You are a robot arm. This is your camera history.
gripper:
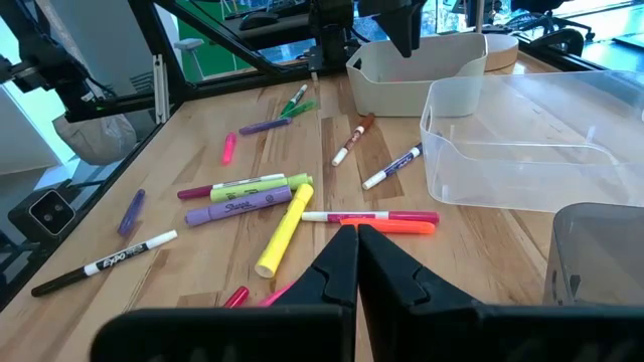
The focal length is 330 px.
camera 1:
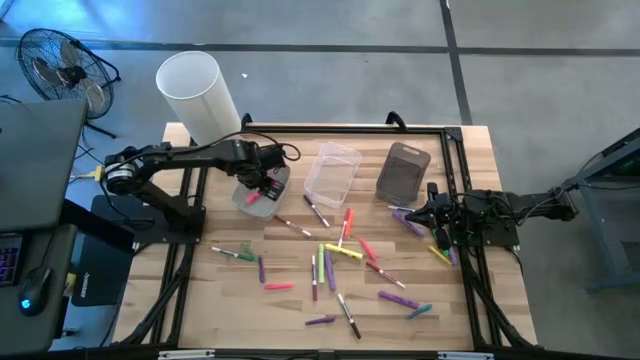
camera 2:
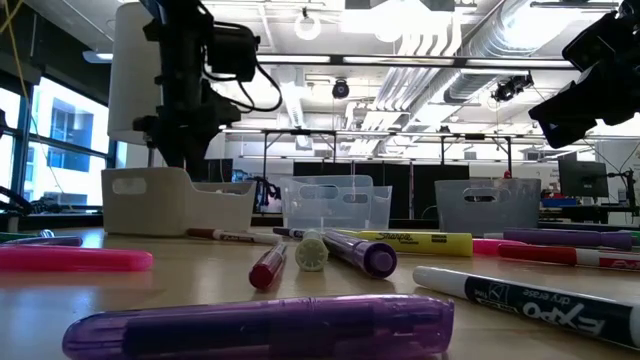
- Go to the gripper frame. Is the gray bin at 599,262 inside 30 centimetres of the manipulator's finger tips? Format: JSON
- {"value": true}
